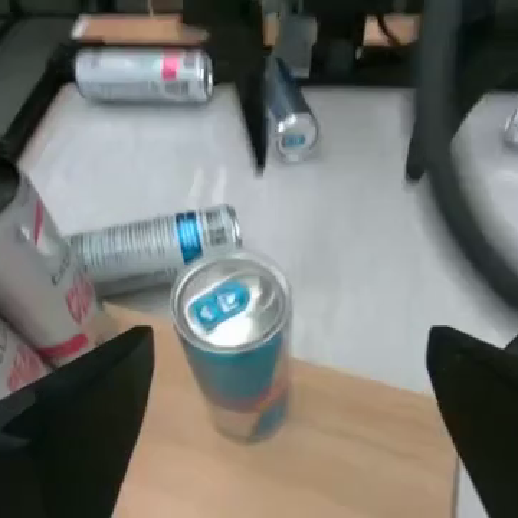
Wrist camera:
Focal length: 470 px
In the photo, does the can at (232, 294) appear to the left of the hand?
Yes.
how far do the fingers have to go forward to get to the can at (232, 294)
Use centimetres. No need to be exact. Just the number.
8
